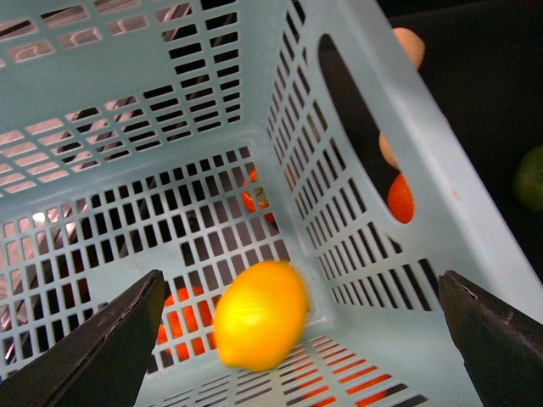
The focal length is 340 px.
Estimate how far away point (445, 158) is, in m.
0.132
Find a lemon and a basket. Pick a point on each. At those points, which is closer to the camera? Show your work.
Lemon: at (260, 316), depth ~ 23.4 cm
Basket: at (170, 127), depth ~ 30.6 cm
Depths: 23.4 < 30.6
Closer: lemon
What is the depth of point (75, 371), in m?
0.062
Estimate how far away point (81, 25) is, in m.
0.193
